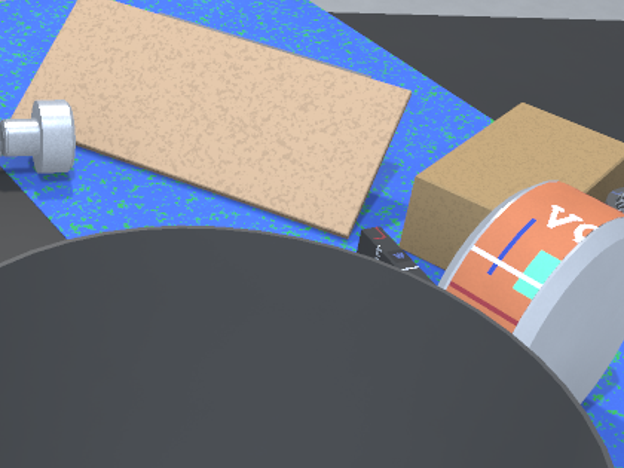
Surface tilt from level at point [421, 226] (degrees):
90
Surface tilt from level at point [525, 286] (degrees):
45
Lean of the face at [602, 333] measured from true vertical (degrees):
0
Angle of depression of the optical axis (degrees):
32
